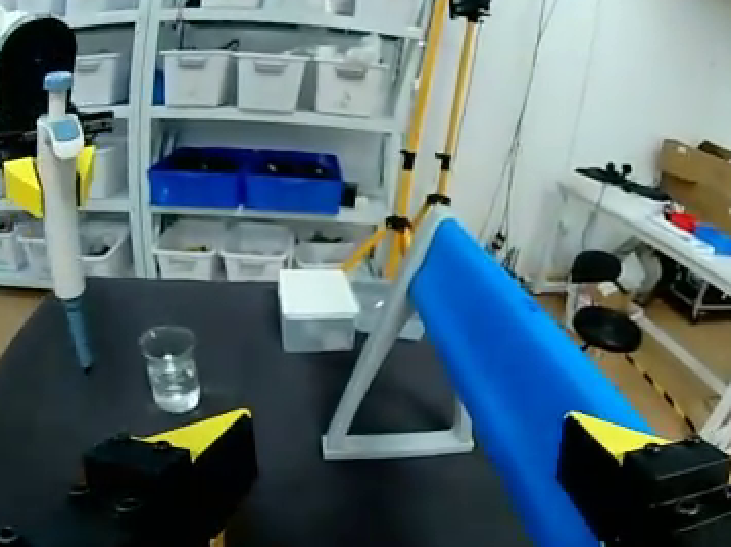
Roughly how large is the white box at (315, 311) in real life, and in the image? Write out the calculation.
Real span ≈ 10.4 cm
Opposite edges: (280, 311), (358, 311)
Span in the image = 358 - 280 = 78 px
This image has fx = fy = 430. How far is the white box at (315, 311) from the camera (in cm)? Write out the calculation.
Distance = focal length * real span / span in the image = 430 * 10.4 / 78 = 57.3 cm
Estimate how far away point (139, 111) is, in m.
1.457
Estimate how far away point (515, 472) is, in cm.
17.1
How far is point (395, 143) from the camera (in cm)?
225.2
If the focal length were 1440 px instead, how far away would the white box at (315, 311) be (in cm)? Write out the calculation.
Distance = focal length * real span / span in the image = 1440 * 10.4 / 78 = 192.0 cm
